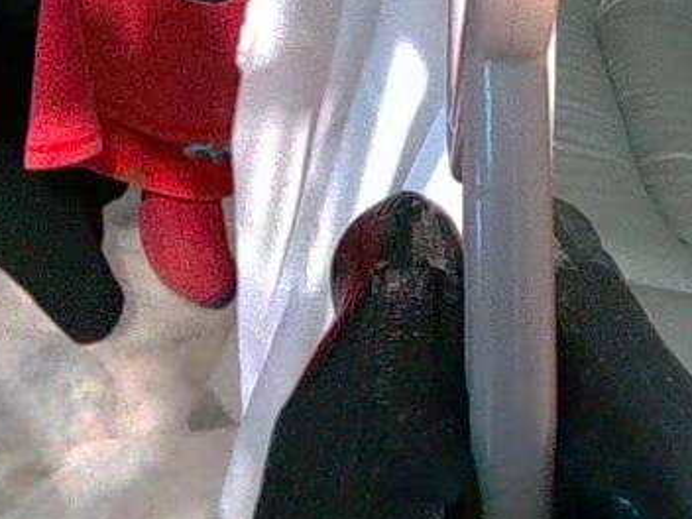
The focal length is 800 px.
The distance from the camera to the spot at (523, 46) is 56 mm.
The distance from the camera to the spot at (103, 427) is 866 mm.
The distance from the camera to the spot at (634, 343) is 66 mm.
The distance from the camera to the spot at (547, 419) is 59 mm.
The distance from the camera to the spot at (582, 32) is 795 mm.
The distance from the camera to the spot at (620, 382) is 62 mm.
